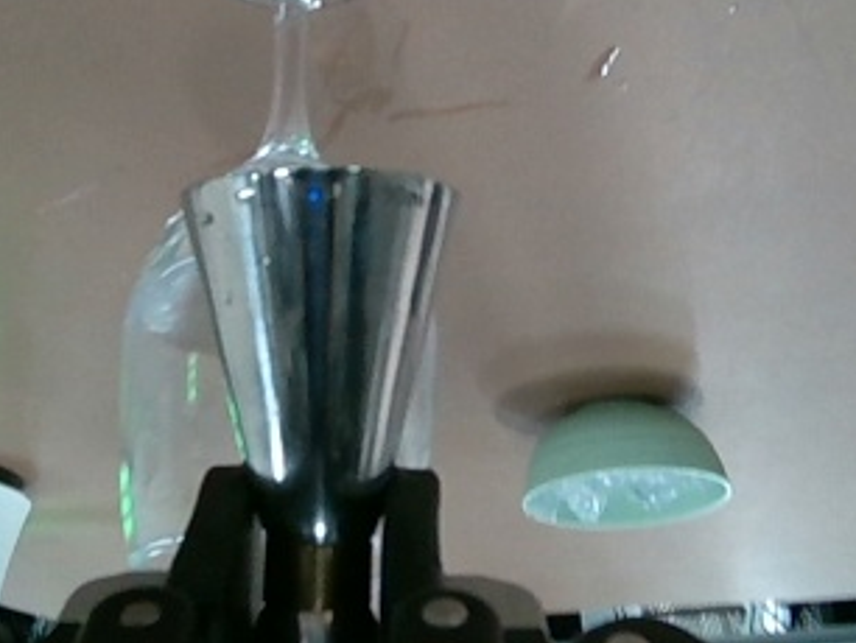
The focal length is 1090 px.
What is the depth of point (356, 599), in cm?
14.0
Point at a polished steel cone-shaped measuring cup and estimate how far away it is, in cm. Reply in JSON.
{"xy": [317, 258], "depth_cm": 13.9}
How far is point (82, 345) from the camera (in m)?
0.618
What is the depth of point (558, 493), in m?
0.696
